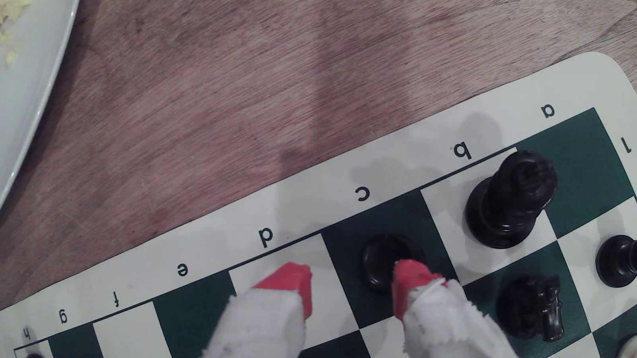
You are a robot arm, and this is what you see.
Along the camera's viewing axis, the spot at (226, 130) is 191 mm out.
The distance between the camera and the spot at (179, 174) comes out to 191 mm.
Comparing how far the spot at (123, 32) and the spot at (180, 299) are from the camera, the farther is the spot at (123, 32).
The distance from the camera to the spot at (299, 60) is 191 mm.
